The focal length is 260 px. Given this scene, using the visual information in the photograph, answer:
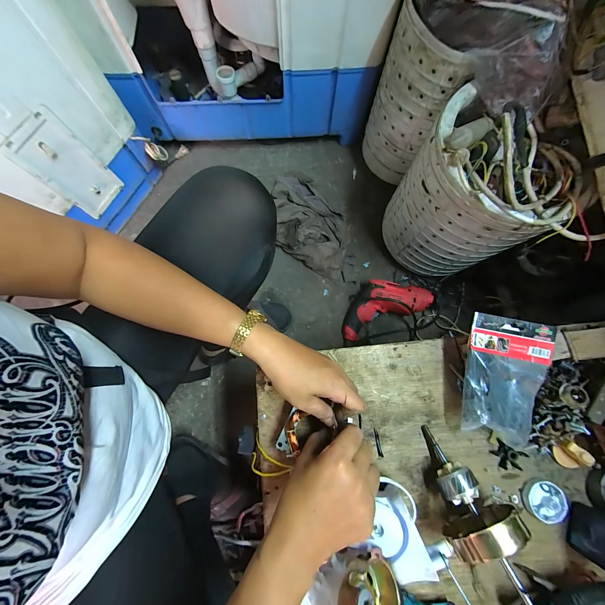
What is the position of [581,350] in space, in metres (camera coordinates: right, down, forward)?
(0.371, 0.064, 0.349)

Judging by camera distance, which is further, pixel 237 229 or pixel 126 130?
pixel 126 130

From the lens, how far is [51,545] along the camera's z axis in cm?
18.9

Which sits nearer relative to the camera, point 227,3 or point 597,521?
point 597,521

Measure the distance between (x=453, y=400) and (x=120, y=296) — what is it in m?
0.433

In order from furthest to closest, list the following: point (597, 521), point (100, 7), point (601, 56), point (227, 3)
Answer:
1. point (227, 3)
2. point (100, 7)
3. point (601, 56)
4. point (597, 521)

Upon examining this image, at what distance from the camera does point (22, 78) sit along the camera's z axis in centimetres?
42.5

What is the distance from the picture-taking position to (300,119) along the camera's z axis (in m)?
0.747

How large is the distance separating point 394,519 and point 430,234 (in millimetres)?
483

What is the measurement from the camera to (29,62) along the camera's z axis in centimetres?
42.4

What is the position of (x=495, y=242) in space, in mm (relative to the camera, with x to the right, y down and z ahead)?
(347, -109, 474)

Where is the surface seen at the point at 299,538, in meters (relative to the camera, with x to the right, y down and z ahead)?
(-0.003, 0.202, 0.226)

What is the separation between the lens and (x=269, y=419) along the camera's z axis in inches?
14.14

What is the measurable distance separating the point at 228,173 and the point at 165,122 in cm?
62.0

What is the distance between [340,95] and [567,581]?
3.193ft

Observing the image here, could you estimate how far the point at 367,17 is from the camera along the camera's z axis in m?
0.538

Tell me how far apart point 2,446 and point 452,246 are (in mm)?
653

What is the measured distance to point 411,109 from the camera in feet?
1.825

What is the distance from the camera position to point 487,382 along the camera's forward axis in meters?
0.330

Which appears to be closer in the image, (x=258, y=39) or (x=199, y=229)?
(x=199, y=229)

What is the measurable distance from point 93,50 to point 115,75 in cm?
5.7

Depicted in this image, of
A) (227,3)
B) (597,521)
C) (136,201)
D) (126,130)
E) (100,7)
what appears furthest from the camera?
(136,201)

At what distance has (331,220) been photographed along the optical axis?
0.769 metres
